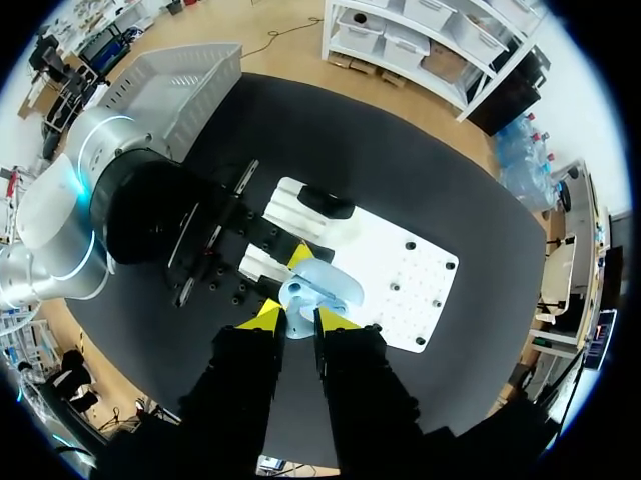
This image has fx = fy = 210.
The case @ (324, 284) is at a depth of 12.1 cm.
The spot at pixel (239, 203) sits 14.3 cm from the camera.
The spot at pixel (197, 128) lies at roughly 28.6 cm from the camera.
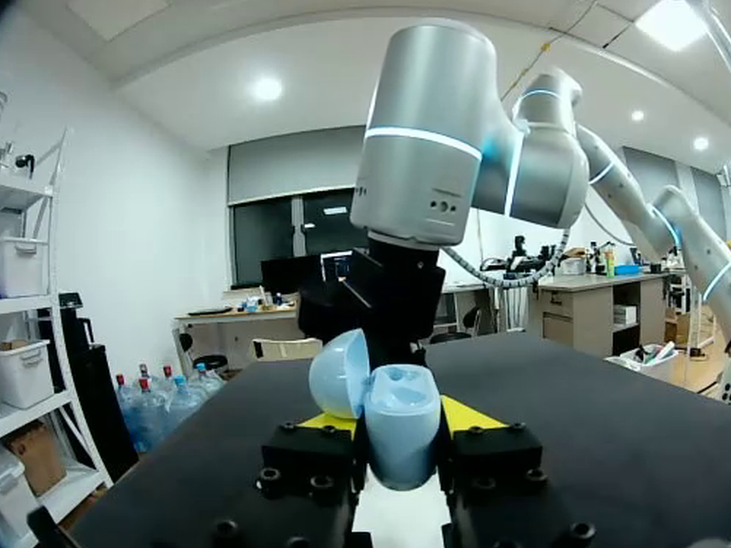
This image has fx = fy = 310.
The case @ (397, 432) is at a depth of 8.8 cm.
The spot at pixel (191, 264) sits 276.4 cm from the camera.
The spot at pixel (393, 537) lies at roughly 15.1 cm from the camera.
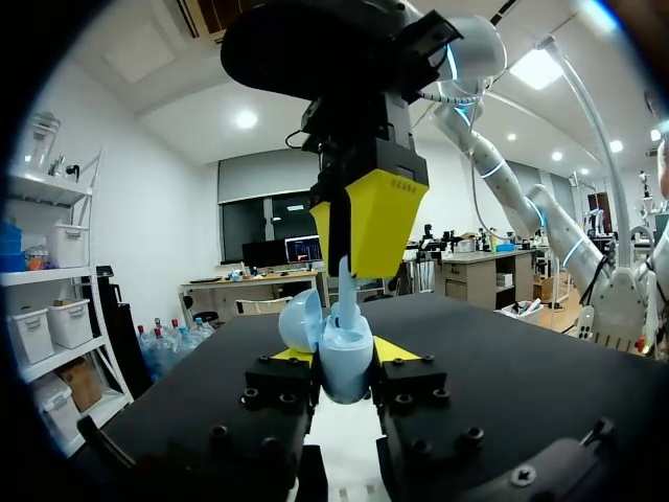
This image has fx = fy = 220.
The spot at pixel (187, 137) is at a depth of 184.7 cm.
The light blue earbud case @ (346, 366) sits 7.9 cm from the camera.
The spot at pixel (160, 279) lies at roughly 175.3 cm from the camera.
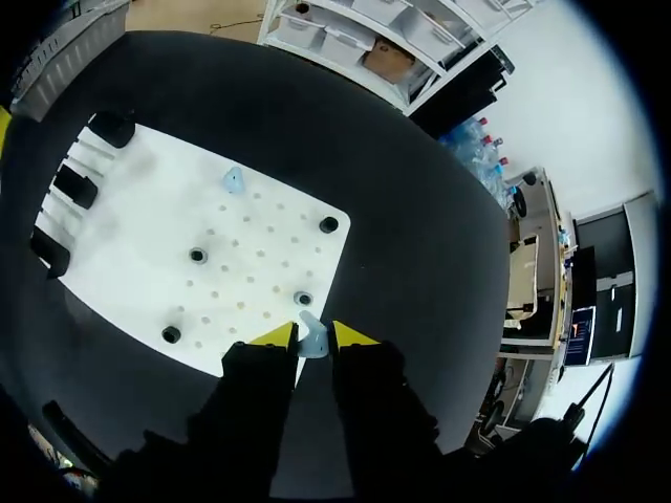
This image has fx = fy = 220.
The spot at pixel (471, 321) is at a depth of 24.8 cm.
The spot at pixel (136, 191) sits 12.4 cm from the camera.
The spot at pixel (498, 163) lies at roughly 116.4 cm from the camera.
